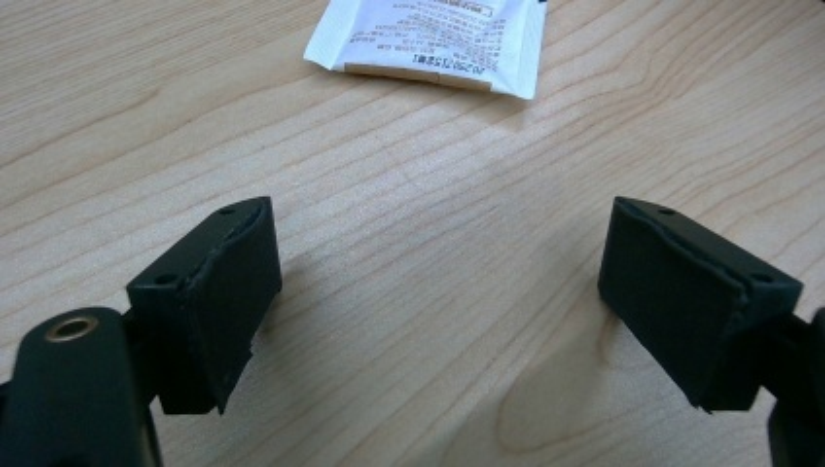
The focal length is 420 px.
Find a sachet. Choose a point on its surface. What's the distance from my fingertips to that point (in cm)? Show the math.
Where the fingertips would meet: at (431, 215), depth ≈ 10.8 cm
Sachet: at (429, 45), depth ≈ 12.6 cm
Ahead = object depth - fingertip depth = 12.6 - 10.8 = 1.8 cm
Right of the fingertips ≈ 0.0 cm
Down from the fingertips ≈ -5.1 cm
Distance = √(ahead² + right² + down²) = √(1.8² + 0.0² + (-5.1)²) = 5.4 cm
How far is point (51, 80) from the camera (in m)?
0.128
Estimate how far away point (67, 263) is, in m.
0.104
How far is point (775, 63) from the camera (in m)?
0.134
